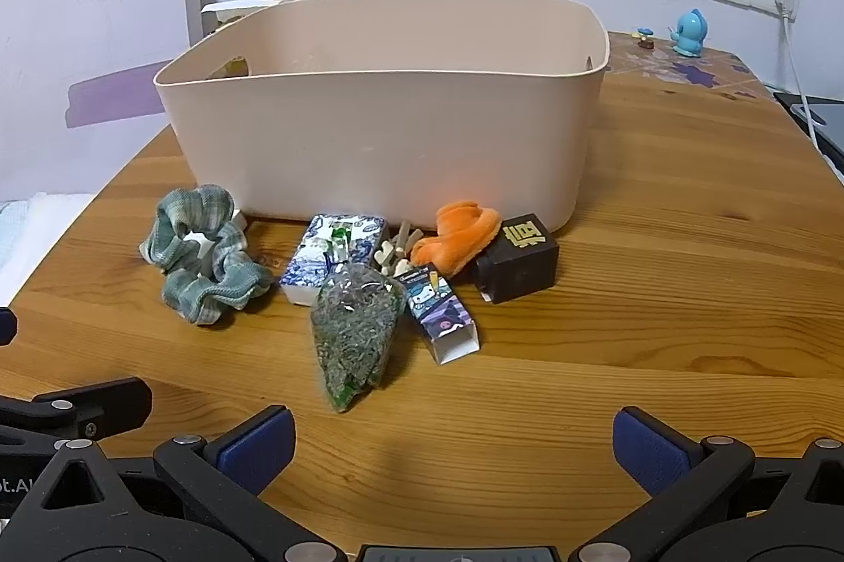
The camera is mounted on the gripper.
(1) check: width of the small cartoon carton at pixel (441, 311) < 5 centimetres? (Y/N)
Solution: Y
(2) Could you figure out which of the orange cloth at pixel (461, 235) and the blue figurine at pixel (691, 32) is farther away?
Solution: The blue figurine
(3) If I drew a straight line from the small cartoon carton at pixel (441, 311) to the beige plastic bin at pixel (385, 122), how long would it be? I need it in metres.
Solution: 0.105 metres
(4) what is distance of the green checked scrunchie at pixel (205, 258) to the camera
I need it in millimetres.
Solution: 276 millimetres
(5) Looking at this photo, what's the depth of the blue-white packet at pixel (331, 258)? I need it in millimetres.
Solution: 276 millimetres
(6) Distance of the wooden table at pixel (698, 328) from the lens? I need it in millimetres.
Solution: 266 millimetres
